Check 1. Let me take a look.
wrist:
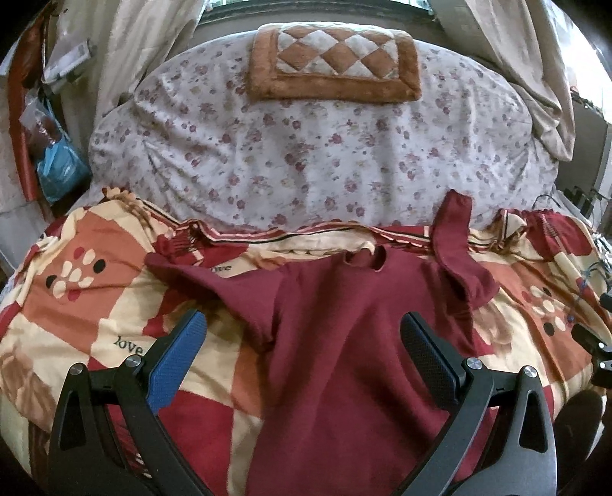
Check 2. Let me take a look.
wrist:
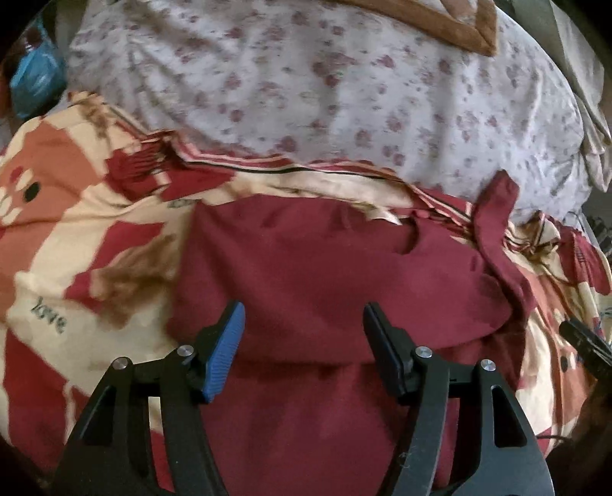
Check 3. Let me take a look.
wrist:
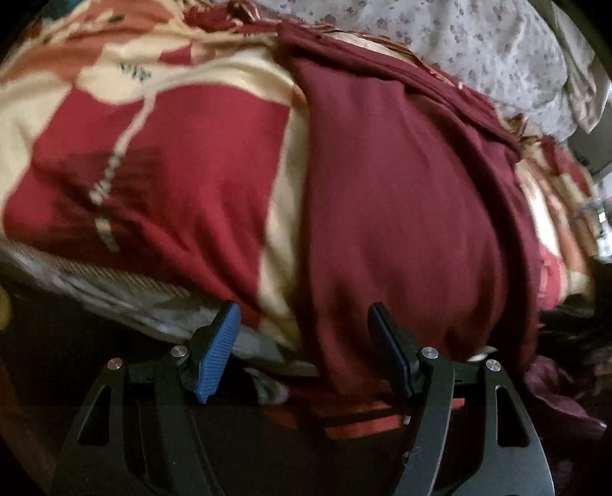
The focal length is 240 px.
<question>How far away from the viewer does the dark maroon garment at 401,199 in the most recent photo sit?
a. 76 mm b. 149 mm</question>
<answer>b. 149 mm</answer>
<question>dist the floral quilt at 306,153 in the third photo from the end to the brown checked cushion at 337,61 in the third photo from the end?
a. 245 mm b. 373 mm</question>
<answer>a. 245 mm</answer>
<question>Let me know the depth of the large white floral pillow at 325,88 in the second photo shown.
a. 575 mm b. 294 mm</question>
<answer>b. 294 mm</answer>
